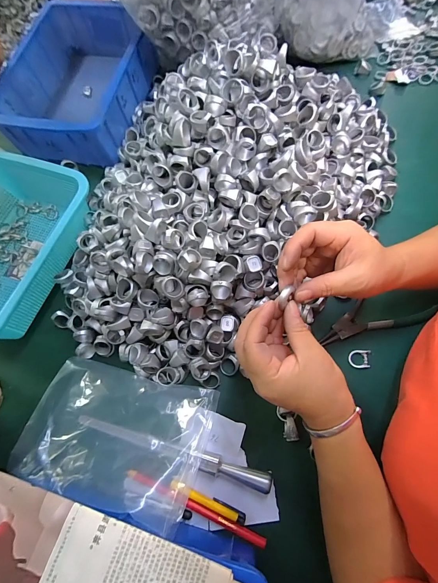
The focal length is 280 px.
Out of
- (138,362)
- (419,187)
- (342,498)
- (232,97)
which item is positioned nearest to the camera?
(342,498)

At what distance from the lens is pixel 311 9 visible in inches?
19.47

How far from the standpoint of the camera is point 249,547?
0.269 meters

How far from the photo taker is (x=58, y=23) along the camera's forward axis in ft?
1.933

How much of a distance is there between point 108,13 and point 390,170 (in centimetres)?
55.8

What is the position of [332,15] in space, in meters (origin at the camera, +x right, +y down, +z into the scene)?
(0.182, -0.432, 0.490)

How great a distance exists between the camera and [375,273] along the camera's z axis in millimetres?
249

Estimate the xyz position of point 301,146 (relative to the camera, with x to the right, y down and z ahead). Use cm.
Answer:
(10.2, -17.2, 36.0)

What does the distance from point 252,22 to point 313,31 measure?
0.355 ft

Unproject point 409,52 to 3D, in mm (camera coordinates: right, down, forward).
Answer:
(327, -402, 513)

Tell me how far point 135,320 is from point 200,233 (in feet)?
0.444

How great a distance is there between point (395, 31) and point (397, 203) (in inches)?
13.94

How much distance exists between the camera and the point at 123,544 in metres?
0.204

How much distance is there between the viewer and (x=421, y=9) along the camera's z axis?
1.816ft

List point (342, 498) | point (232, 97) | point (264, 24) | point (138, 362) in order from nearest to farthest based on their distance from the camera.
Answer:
1. point (342, 498)
2. point (138, 362)
3. point (232, 97)
4. point (264, 24)

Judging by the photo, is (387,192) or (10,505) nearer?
(10,505)

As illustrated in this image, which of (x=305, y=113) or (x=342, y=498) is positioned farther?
(x=305, y=113)

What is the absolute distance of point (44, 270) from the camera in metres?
0.407

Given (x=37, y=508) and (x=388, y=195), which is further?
(x=388, y=195)

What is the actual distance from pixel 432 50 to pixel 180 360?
2.169 feet

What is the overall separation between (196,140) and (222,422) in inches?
13.59

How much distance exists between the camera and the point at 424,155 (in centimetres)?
44.3

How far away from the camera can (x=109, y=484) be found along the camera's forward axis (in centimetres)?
30.7
